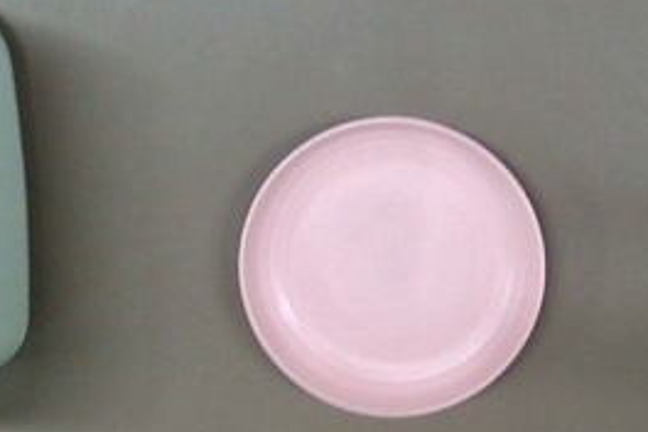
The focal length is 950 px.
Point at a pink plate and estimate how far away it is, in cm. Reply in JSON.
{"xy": [389, 268], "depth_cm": 64.3}
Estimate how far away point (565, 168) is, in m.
0.63
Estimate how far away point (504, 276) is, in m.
0.64
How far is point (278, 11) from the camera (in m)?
0.62
